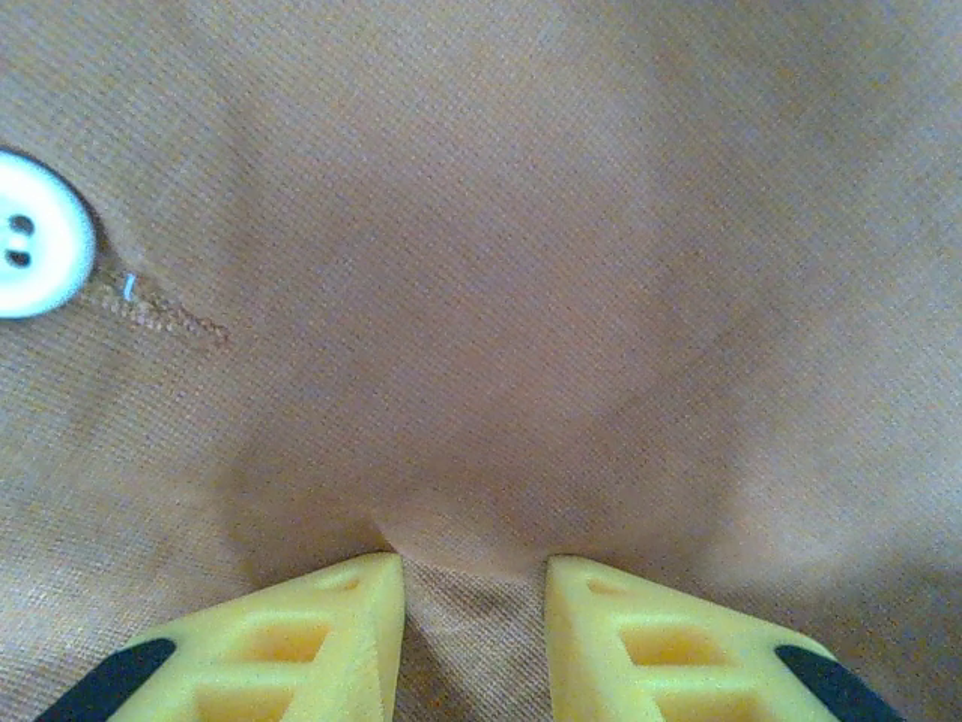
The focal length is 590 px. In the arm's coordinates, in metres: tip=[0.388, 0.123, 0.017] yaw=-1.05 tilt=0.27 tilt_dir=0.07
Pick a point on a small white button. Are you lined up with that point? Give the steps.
Small white button: pixel (48, 239)
Spot straight below the gripper: (476, 582)
Gap right in the picture ~ -0.050 m
Gap up in the picture ~ 0.053 m
Picture right, in the arm's axes = (cos(yaw), sin(yaw)) = (cos(-1.05), sin(-1.05)) = (0.498, -0.867)
Picture up, in the arm's axes = (-sin(yaw), cos(yaw)) = (0.867, 0.498)
Move = gap right * picture right + gap up * picture up = -0.050 * (0.498, -0.867) + 0.053 * (0.867, 0.498) = (0.021, 0.070) m
Target = tip + move = (0.388, 0.123) + (0.021, 0.070) = (0.409, 0.193) m
Distance to move = sqrt(0.021**2 + 0.070**2) = 0.073 m
Lined up (within 0.02 m)? 0.073 >= 0.02, so no
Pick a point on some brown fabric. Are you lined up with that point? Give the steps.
Brown fabric: pixel (516, 282)
Spot straight below the gripper: (476, 582)
Gap right in the picture ~ 0.005 m
Gap up in the picture ~ 0.048 m
Picture right, in the arm's axes = (cos(yaw), sin(yaw)) = (cos(-1.05), sin(-1.05)) = (0.498, -0.867)
Picture up, in the arm's axes = (-sin(yaw), cos(yaw)) = (0.867, 0.498)
Move = gap right * picture right + gap up * picture up = 0.005 * (0.498, -0.867) + 0.048 * (0.867, 0.498) = (0.044, 0.020) m
Target = tip + move = (0.388, 0.123) + (0.044, 0.020) = (0.432, 0.143) m
Distance to move = sqrt(0.044**2 + 0.020**2) = 0.048 m
Lined up (within 0.02 m)? 0.048 >= 0.02, so no
